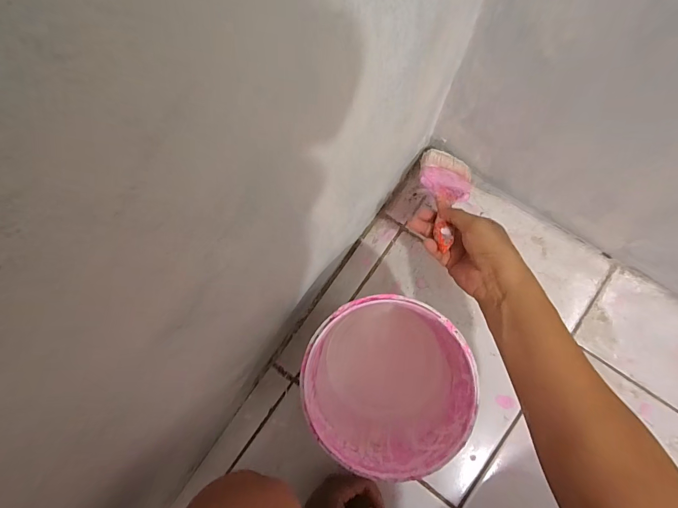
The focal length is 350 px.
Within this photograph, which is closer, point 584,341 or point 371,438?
point 371,438

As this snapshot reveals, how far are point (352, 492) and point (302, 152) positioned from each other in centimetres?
47.1

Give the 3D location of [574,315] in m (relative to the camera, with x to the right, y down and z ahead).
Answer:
(0.359, 0.093, 0.529)

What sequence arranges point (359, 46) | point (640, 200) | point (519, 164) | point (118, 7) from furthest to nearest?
point (519, 164) > point (640, 200) > point (359, 46) > point (118, 7)

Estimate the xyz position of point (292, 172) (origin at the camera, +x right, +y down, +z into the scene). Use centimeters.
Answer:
(-2.5, -4.4, 18.7)

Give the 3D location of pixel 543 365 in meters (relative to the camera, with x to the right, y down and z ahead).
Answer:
(0.189, 0.103, 0.321)

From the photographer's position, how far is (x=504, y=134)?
0.446 m

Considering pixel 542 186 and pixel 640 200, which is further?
pixel 542 186

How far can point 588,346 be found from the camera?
20.65 inches

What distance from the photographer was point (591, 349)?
1.717ft

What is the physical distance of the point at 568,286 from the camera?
0.531m

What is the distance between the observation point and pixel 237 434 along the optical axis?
556 mm

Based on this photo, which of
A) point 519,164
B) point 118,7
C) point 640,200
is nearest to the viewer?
point 118,7

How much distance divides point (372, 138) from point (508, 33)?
0.561 feet

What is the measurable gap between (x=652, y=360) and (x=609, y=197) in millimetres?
279

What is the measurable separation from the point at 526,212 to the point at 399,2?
478 mm

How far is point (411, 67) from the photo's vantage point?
0.857ft

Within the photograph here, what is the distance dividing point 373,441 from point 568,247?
1.383 ft

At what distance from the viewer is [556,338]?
0.329 meters

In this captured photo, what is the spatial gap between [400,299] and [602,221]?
333 mm

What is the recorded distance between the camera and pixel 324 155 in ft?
0.696

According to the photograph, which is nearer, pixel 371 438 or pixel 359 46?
pixel 359 46

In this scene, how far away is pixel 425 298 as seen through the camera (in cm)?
56.0
